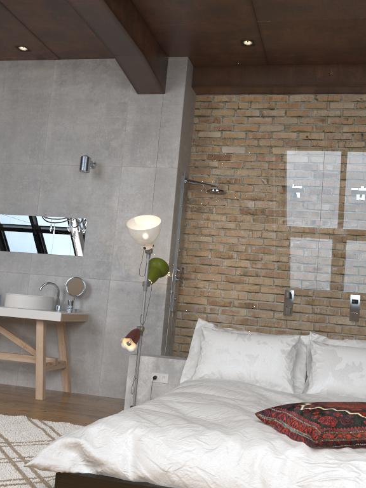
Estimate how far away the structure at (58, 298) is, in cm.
544.0
